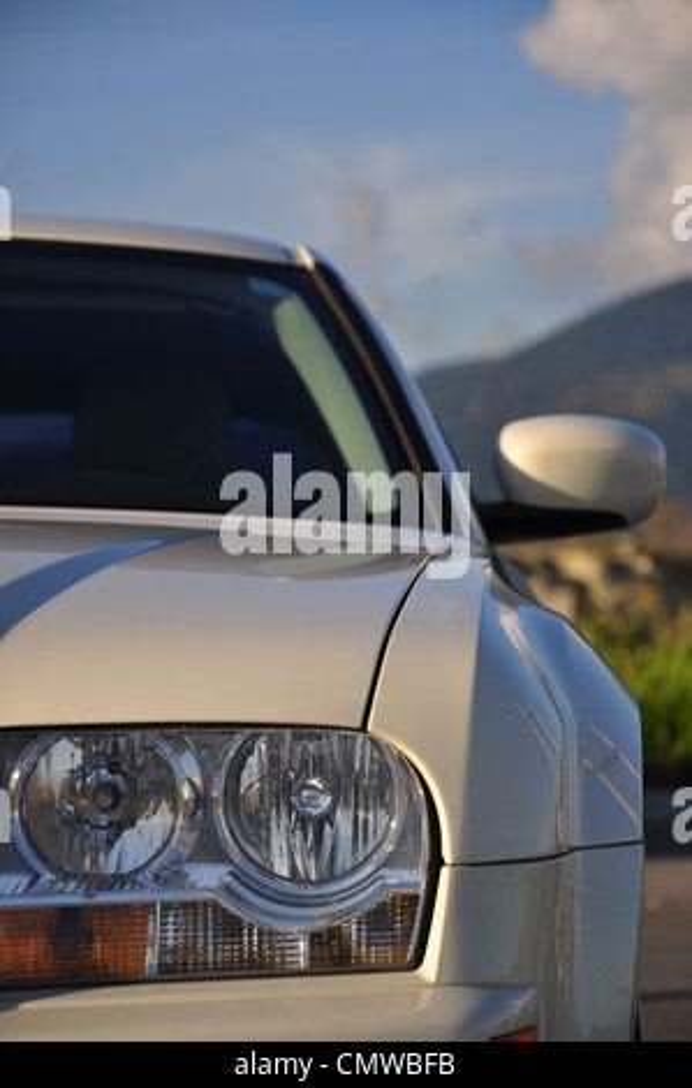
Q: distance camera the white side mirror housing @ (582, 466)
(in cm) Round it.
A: About 310 cm from the camera.
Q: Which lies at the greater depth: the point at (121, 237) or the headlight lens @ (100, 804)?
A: the point at (121, 237)
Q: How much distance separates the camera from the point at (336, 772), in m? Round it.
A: It's 2.12 m away.
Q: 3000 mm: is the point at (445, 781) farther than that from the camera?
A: no
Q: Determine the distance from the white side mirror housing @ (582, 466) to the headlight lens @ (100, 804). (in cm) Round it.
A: Roughly 116 cm.
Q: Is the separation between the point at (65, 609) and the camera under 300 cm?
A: yes
